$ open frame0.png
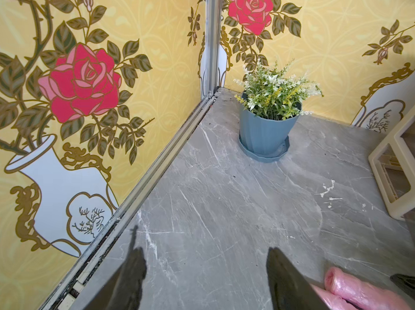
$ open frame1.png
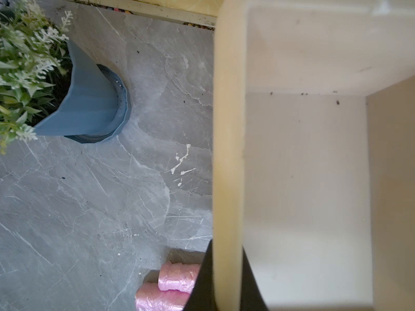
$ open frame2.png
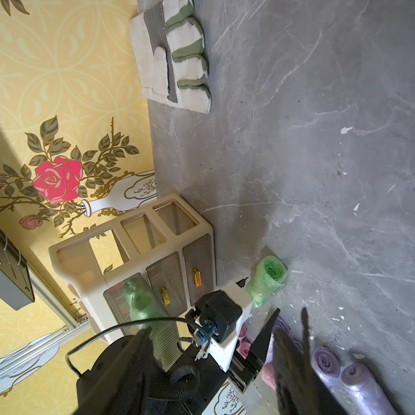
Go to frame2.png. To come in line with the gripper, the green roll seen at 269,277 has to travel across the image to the left.
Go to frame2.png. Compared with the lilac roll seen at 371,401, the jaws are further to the left in the image.
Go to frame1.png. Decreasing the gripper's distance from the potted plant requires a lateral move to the left.
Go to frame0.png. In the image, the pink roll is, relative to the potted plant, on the right.
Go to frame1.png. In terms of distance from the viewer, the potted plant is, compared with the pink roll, closer.
